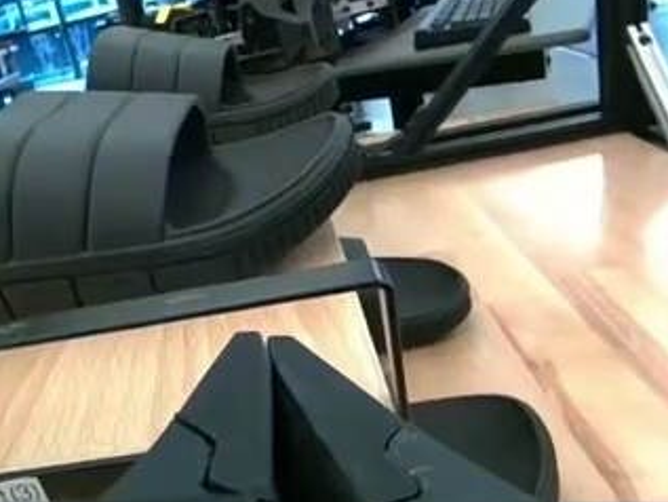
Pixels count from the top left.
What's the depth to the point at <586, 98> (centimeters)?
81.8 cm

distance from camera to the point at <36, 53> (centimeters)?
420.6 cm

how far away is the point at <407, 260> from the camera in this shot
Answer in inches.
20.2 in

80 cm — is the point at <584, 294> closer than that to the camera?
yes

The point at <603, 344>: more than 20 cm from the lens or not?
yes

